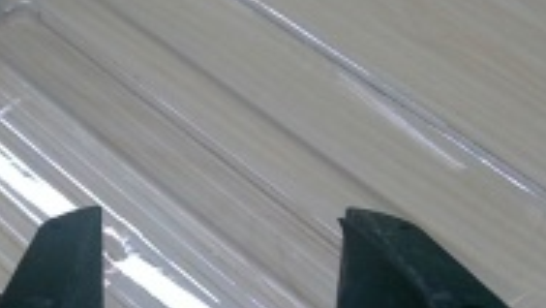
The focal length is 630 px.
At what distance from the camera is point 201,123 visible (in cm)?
28.7

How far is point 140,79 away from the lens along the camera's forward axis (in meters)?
0.29

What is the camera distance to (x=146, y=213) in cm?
25.1

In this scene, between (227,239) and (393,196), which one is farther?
(393,196)

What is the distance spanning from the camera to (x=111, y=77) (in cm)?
29.0

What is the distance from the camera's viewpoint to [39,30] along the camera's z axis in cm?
29.6

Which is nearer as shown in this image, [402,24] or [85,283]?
[85,283]

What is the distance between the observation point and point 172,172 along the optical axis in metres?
0.27

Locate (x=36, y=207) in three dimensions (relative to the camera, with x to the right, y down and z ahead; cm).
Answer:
(-9.4, 2.1, 23.9)

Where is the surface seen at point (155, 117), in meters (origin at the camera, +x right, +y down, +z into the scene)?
(-0.053, -0.016, 0.282)

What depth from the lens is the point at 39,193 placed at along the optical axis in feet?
0.80

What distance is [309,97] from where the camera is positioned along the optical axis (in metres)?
0.32

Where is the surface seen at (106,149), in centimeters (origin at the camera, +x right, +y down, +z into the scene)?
(-7.2, -0.2, 26.4)

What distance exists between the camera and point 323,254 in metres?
0.26

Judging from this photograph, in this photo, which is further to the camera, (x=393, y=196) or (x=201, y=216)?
(x=393, y=196)

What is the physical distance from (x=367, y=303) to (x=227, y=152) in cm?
19.1

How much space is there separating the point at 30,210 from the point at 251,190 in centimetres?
9.2

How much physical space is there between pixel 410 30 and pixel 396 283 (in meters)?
0.29

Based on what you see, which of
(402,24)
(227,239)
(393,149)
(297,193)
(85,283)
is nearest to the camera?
(85,283)

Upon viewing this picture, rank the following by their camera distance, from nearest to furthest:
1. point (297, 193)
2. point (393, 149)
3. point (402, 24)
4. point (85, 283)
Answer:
point (85, 283) → point (297, 193) → point (393, 149) → point (402, 24)

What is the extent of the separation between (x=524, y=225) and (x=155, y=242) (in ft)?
0.55

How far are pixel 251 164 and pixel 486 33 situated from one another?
0.570 feet

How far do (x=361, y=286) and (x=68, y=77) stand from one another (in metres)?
0.22
